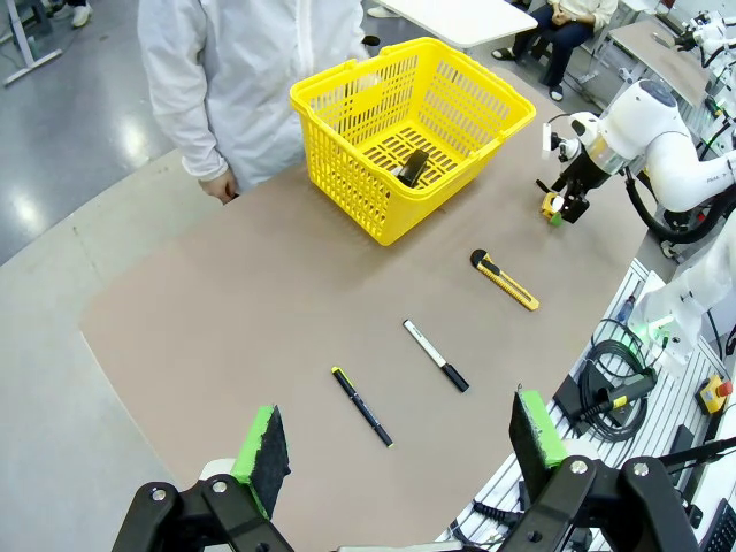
Query: What distance separates pixel (208, 281) from the camera?
A) 0.385 meters
B) 0.597 meters
C) 0.925 meters
D) 0.249 meters
Result: B
Query: If I'm looking through this camera, how far away is pixel (329, 392)?
A) 2.325 meters
B) 0.555 meters
C) 1.136 meters
Result: B
Query: How far away does pixel (294, 192) sit from the point where this was shot?
A) 0.414 meters
B) 0.695 meters
C) 0.246 meters
D) 0.147 meters
Result: B
